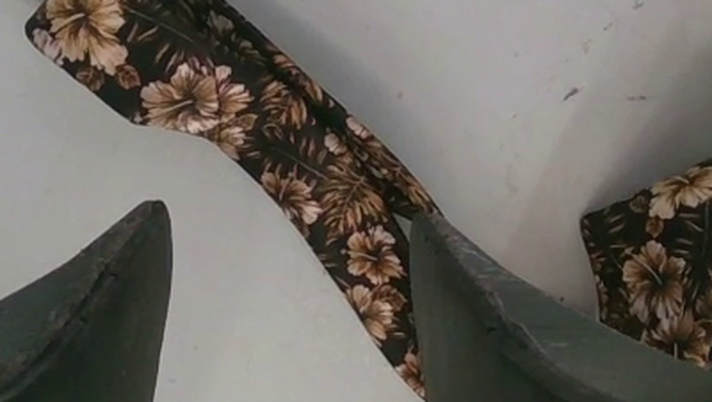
What's the depth of the point at column 360, row 40 in this frame?
[1] 19 cm
[2] 13 cm
[3] 27 cm
[4] 40 cm
-> [3]
Where along the depth axis is the point at column 139, row 306, counting from the camera?
[1] 39 cm
[2] 18 cm
[3] 26 cm
[4] 12 cm
-> [4]
At what distance from the camera does the point at column 440, row 157 appear?
[1] 30 cm
[2] 19 cm
-> [1]
How far does the camera sit from the point at column 586, row 322?
[1] 21 cm
[2] 9 cm
-> [2]
Please tell me the depth of the point at column 355, row 73 as seen from the camera.
[1] 27 cm
[2] 51 cm
-> [1]
Depth reading at the point at column 517, row 40?
[1] 29 cm
[2] 75 cm
[3] 120 cm
[4] 47 cm
-> [1]
Please report the distance between the lens and the point at column 351, row 155.
[1] 26 cm
[2] 12 cm
-> [1]
